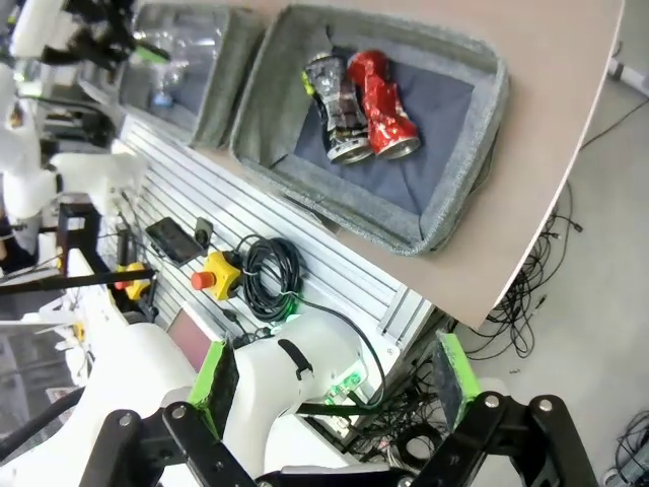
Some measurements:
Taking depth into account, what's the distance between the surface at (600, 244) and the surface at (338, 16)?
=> roughly 115.7 cm
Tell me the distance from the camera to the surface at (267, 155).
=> roughly 49.1 cm
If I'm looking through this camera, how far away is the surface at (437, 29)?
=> roughly 30.0 cm
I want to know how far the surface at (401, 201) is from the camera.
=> roughly 41.7 cm
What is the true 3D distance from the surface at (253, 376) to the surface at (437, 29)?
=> roughly 44.1 cm
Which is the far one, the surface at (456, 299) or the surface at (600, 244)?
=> the surface at (600, 244)
